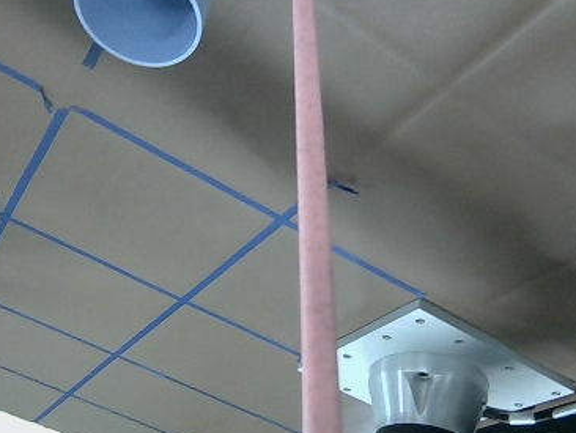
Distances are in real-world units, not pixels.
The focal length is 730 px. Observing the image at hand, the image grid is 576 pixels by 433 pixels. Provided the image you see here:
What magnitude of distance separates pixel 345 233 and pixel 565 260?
0.218m

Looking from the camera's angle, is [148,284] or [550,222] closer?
[550,222]

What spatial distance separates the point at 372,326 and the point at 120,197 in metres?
0.337

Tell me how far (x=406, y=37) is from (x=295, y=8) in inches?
13.26

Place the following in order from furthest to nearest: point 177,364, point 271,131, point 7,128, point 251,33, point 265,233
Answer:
point 177,364 → point 265,233 → point 7,128 → point 271,131 → point 251,33

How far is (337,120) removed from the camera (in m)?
0.626

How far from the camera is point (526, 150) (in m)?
0.614

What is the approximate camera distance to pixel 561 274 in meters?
0.743

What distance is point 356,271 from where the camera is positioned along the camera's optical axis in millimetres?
804

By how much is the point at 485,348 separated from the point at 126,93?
50.9 cm

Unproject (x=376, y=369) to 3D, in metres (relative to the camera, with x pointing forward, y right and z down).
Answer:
(0.937, 0.115, 0.198)

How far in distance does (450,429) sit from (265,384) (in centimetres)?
33.4

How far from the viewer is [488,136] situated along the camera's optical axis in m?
0.609

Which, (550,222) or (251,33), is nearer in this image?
(251,33)

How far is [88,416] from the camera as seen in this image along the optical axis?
1361mm

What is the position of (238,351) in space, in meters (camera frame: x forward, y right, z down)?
(1.022, -0.070, 0.192)

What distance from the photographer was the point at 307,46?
0.213 m

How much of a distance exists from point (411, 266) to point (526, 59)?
292 mm

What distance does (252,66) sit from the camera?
59.6 centimetres

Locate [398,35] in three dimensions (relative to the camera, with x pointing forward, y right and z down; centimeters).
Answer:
(54.7, 8.2, -13.4)

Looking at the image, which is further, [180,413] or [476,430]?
[180,413]

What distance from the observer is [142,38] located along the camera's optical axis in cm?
47.0

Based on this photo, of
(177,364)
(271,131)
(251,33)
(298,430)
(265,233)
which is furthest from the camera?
(298,430)
